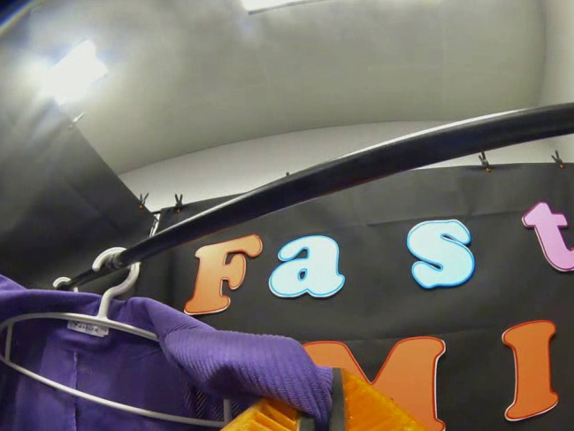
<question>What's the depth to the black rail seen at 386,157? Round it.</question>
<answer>0.14 m.</answer>
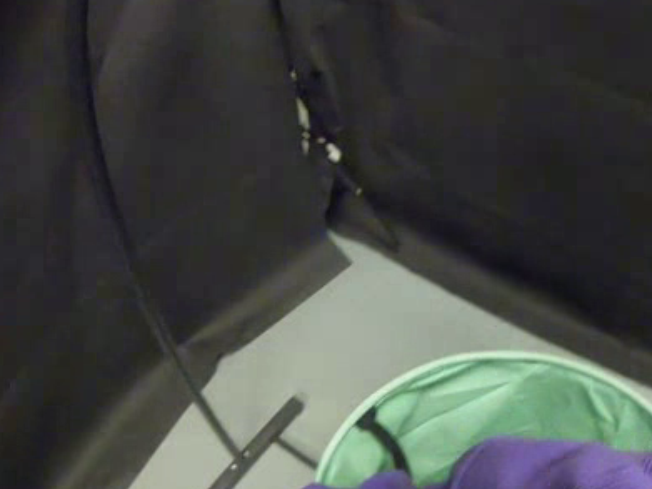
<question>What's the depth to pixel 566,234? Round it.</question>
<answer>0.71 m.</answer>
